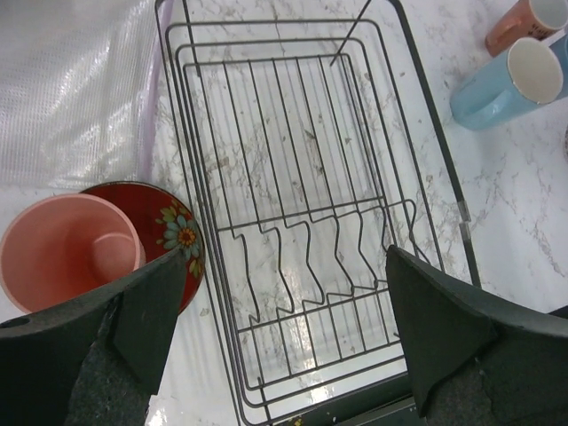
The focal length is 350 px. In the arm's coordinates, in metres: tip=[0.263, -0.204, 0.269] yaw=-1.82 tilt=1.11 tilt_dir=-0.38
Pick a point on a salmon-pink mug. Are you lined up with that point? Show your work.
Salmon-pink mug: at (69, 244)
Spot straight below the gripper: (229, 276)
Error right in the image ~ -0.147 m
Error up in the image ~ 0.025 m
Image right, in the arm's axes = (cos(yaw), sin(yaw)) = (cos(-1.82), sin(-1.82)) = (-0.247, -0.969)
Image up, in the arm's axes = (-sin(yaw), cos(yaw)) = (0.969, -0.247)
Move = error right * image right + error up * image up = -0.147 * (-0.247, -0.969) + 0.025 * (0.969, -0.247) = (0.061, 0.136) m
New position = tip + move = (0.263, -0.204) + (0.061, 0.136) = (0.324, -0.068) m
Length of the move = sqrt(0.061**2 + 0.136**2) = 0.149 m
Lined up (within 0.02 m)? 0.149 >= 0.02, so no
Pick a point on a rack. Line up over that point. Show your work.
Rack: at (296, 128)
Spot straight below the gripper: (229, 276)
Error right in the image ~ 0.077 m
Error up in the image ~ 0.184 m
Image right, in the arm's axes = (cos(yaw), sin(yaw)) = (cos(-1.82), sin(-1.82)) = (-0.247, -0.969)
Image up, in the arm's axes = (-sin(yaw), cos(yaw)) = (0.969, -0.247)
Move = error right * image right + error up * image up = 0.077 * (-0.247, -0.969) + 0.184 * (0.969, -0.247) = (0.159, -0.120) m
New position = tip + move = (0.263, -0.204) + (0.159, -0.120) = (0.422, -0.324) m
Length of the move = sqrt(0.159**2 + (-0.120)**2) = 0.199 m
Lined up to begin with (within 0.02 m)? 0.199 >= 0.02, so no
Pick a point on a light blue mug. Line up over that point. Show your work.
Light blue mug: at (521, 80)
Spot straight below the gripper: (229, 276)
Error right in the image ~ 0.316 m
Error up in the image ~ 0.222 m
Image right, in the arm's axes = (cos(yaw), sin(yaw)) = (cos(-1.82), sin(-1.82)) = (-0.247, -0.969)
Image up, in the arm's axes = (-sin(yaw), cos(yaw)) = (0.969, -0.247)
Move = error right * image right + error up * image up = 0.316 * (-0.247, -0.969) + 0.222 * (0.969, -0.247) = (0.137, -0.361) m
New position = tip + move = (0.263, -0.204) + (0.137, -0.361) = (0.400, -0.565) m
Length of the move = sqrt(0.137**2 + (-0.361)**2) = 0.386 m
Lined up to begin with (within 0.02 m)? 0.386 >= 0.02, so no
